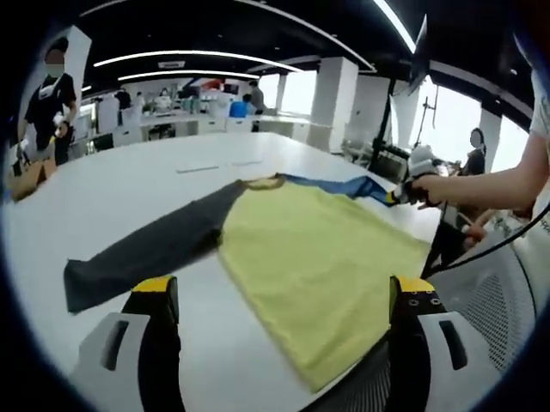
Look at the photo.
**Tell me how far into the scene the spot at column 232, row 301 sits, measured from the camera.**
Looks like 183 mm.

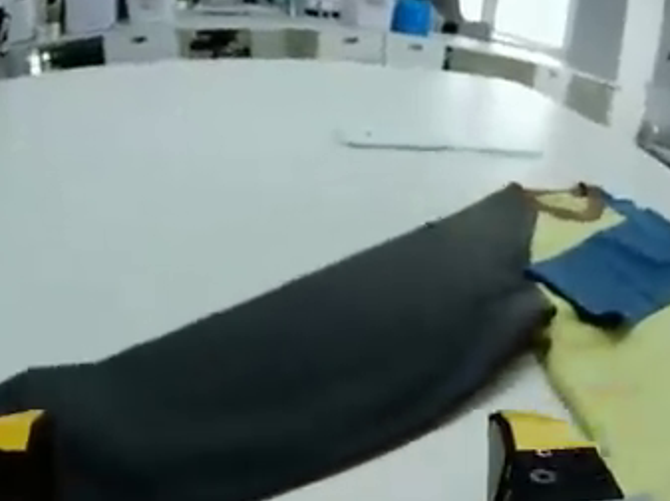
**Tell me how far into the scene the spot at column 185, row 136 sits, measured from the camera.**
Looks like 466 mm.

